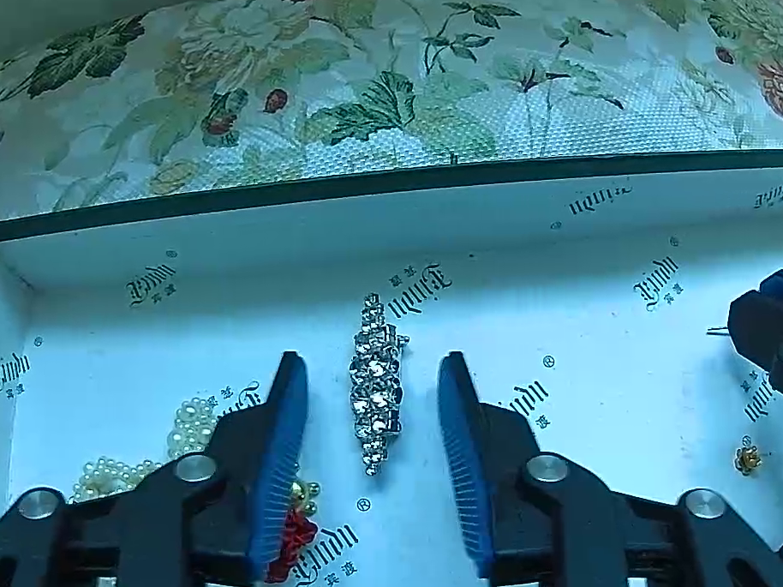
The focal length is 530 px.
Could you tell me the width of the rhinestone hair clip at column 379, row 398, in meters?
Somewhere near 0.013 meters.

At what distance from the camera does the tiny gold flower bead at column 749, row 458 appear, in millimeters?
It's 109 millimeters away.

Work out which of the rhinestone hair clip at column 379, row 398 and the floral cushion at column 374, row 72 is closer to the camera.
The closer one is the rhinestone hair clip.

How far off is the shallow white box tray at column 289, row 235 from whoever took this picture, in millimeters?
The camera is 132 millimeters from the shallow white box tray at column 289, row 235.

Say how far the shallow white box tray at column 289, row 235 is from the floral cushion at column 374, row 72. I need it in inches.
~3.5 inches

